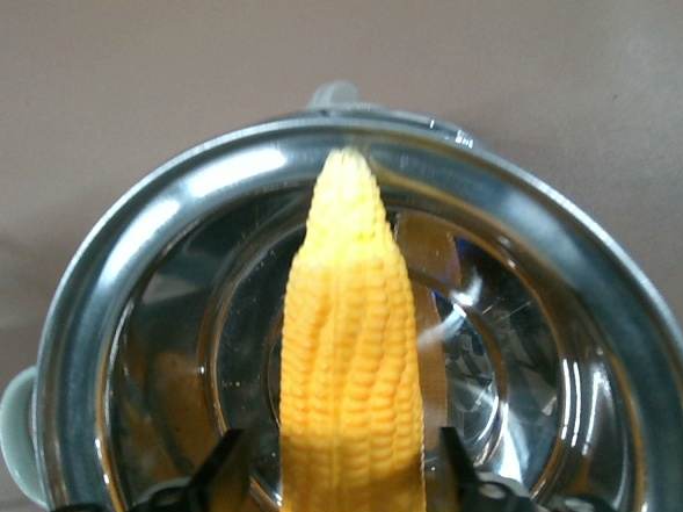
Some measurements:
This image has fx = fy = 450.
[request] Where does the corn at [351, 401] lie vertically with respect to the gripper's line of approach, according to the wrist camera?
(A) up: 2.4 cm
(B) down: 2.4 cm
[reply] (A)
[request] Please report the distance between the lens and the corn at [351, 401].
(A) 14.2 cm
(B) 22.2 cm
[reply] (A)
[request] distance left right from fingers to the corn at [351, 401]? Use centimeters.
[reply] right: 0.4 cm
